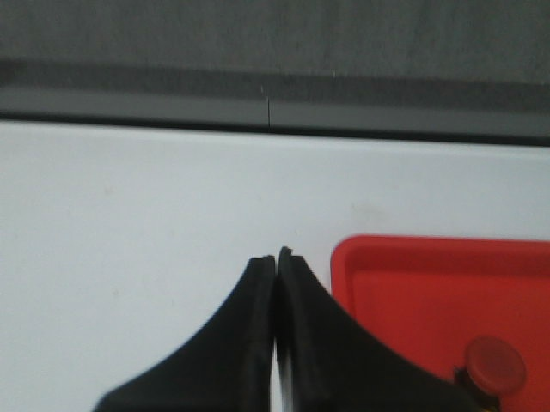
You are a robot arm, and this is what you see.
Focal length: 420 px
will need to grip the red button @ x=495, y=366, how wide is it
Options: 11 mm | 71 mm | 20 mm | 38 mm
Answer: 38 mm
